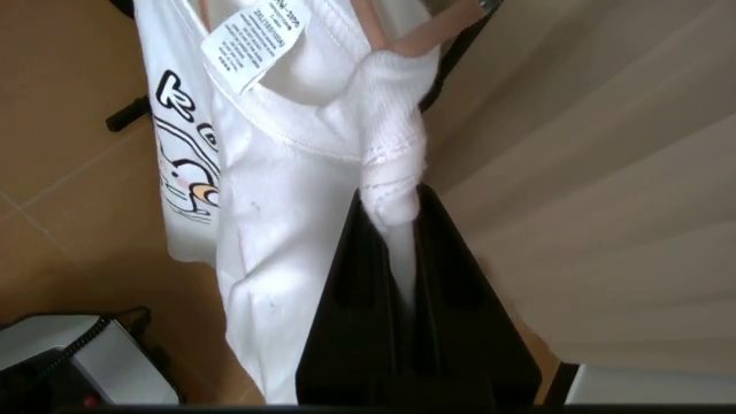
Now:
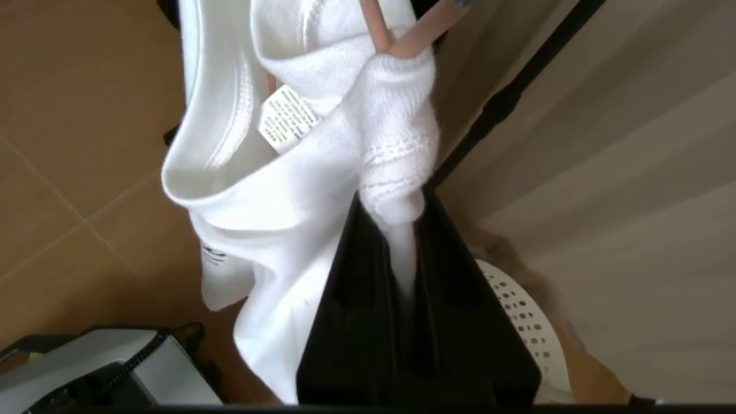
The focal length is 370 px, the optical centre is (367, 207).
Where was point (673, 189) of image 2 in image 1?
[587, 171]
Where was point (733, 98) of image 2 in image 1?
[628, 90]
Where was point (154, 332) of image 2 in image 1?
[96, 317]
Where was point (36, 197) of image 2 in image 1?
out of view
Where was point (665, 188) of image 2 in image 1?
[581, 170]
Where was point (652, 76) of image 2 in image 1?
[566, 68]
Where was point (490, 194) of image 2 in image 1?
[434, 180]
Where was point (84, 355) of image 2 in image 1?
[18, 343]
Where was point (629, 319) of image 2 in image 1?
[558, 292]
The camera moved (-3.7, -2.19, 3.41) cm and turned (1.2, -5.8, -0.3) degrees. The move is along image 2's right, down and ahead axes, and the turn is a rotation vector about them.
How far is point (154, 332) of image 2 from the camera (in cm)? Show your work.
Match in image 1: (96, 317)
Lens distortion: too large to triangulate
Depth by eye ≈ 76.5 cm
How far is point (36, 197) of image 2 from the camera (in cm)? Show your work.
Match in image 1: out of view, so can't triangulate
Depth by eye ≈ 102.0 cm
